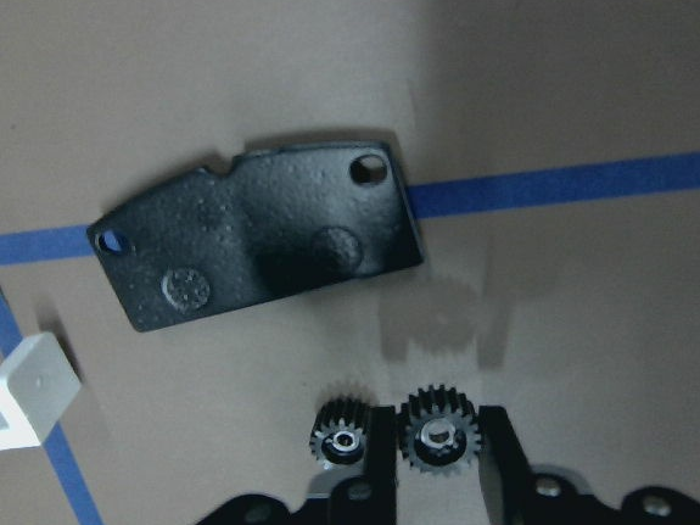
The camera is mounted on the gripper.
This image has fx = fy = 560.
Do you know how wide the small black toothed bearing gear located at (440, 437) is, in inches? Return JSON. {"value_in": 0.8}
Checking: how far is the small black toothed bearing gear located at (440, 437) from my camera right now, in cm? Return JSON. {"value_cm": 15.3}
